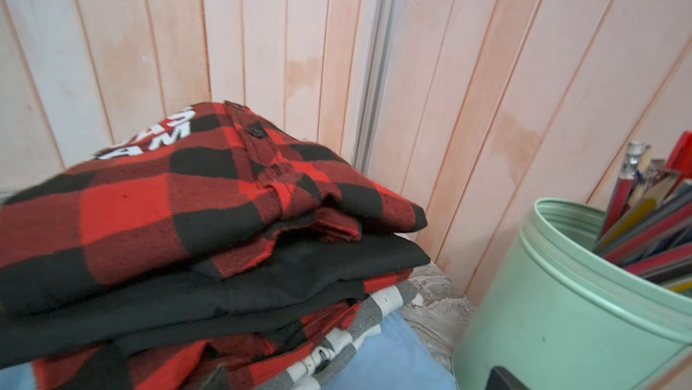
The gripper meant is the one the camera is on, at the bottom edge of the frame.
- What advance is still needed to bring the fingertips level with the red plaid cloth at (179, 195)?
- Close to 8.3 centimetres.
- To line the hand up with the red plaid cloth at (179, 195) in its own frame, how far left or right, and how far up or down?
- Go 10.5 centimetres to the left and 3.5 centimetres up.
